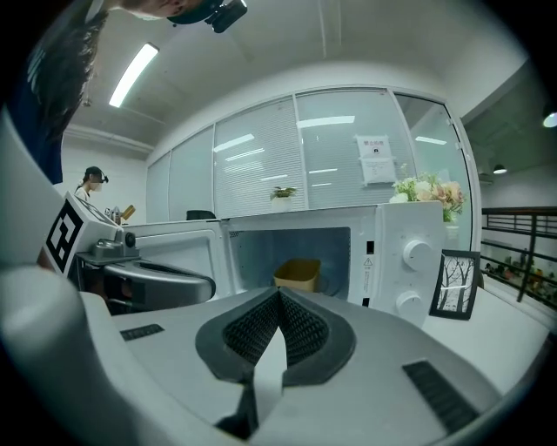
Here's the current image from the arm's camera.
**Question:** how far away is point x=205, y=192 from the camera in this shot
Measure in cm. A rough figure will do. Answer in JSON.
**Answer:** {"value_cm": 151}

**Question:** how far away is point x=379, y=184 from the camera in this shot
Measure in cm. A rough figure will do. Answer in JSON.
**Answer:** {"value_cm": 96}

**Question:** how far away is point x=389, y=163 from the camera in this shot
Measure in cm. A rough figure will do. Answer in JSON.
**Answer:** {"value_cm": 91}

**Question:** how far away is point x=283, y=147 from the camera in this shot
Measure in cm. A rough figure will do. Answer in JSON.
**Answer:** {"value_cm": 120}

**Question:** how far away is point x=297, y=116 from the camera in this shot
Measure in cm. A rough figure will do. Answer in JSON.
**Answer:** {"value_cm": 114}

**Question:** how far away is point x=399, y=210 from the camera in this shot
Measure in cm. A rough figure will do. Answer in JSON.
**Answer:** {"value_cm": 14}

